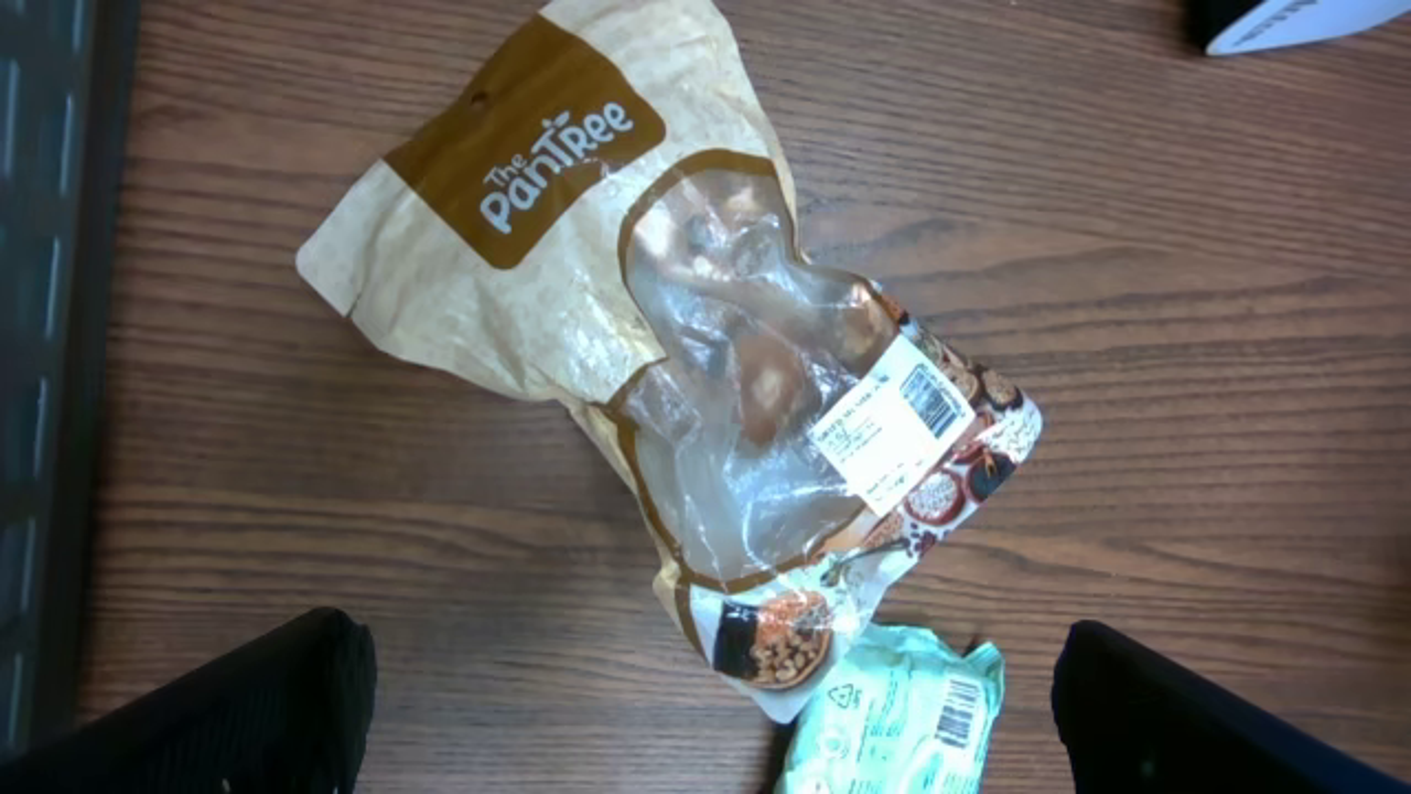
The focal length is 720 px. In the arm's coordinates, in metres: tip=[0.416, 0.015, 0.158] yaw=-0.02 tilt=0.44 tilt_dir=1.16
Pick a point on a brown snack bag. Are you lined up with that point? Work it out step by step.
Brown snack bag: pixel (556, 254)
Going straight down, the gripper lands at: (630, 485)
Offset right in the picture ≈ -0.021 m
Offset up in the picture ≈ 0.069 m
Picture right, in the arm's axes = (cos(yaw), sin(yaw)) = (cos(-0.02), sin(-0.02)) = (1.000, -0.020)
Picture up, in the arm's axes = (-sin(yaw), cos(yaw)) = (0.020, 1.000)
Move = offset right × picture right + offset up × picture up = -0.021 × (1.000, -0.020) + 0.069 × (0.020, 1.000) = (-0.020, 0.069) m
New position = tip + move = (0.416, 0.015) + (-0.020, 0.069) = (0.396, 0.084) m
Distance to move = √((-0.020)² + 0.069²) = 0.072 m
Lined up (within 0.02 m)? 0.072 ≥ 0.02, so no
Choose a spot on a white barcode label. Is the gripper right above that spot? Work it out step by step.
White barcode label: pixel (905, 415)
Going straight down, the gripper lands at: (630, 485)
Offset right in the picture ≈ 0.089 m
Offset up in the picture ≈ 0.022 m
Picture right, in the arm's axes = (cos(yaw), sin(yaw)) = (cos(-0.02), sin(-0.02)) = (1.000, -0.020)
Picture up, in the arm's axes = (-sin(yaw), cos(yaw)) = (0.020, 1.000)
Move = offset right × picture right + offset up × picture up = 0.089 × (1.000, -0.020) + 0.022 × (0.020, 1.000) = (0.089, 0.020) m
New position = tip + move = (0.416, 0.015) + (0.089, 0.020) = (0.505, 0.035) m
Distance to move = √(0.089² + 0.020²) = 0.091 m
Lined up (within 0.02 m)? 0.091 ≥ 0.02, so no
